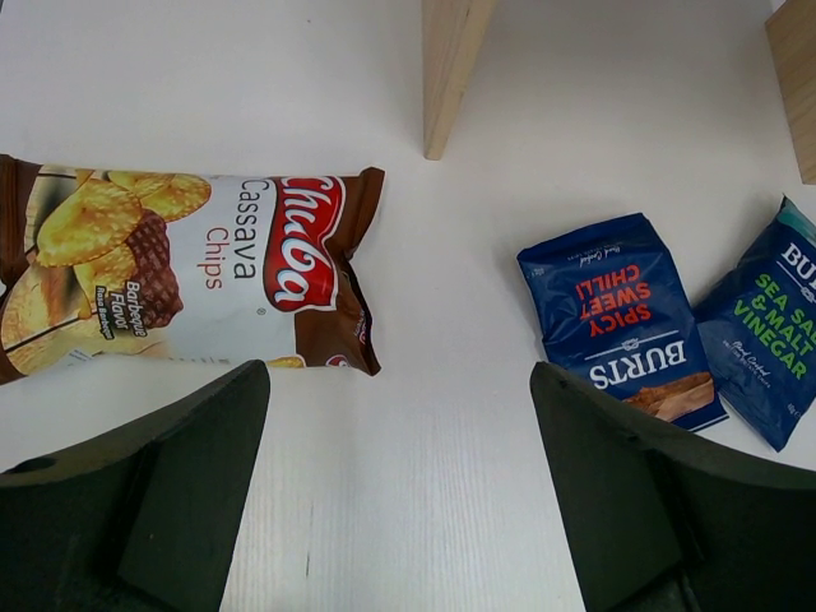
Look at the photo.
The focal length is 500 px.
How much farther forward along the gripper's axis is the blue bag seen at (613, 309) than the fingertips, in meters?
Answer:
Approximately 0.179 m.
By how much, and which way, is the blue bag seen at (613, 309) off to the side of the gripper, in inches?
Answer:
Right by 6.5 in.
